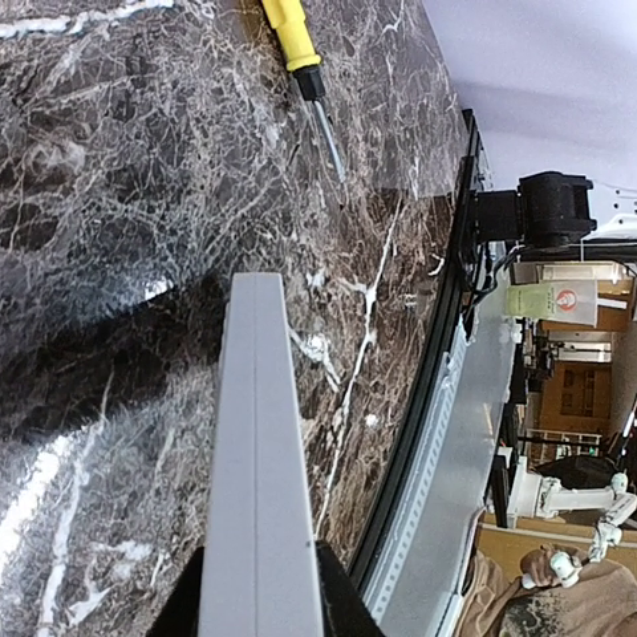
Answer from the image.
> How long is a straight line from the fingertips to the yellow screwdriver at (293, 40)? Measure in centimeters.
Approx. 22.8 centimeters.
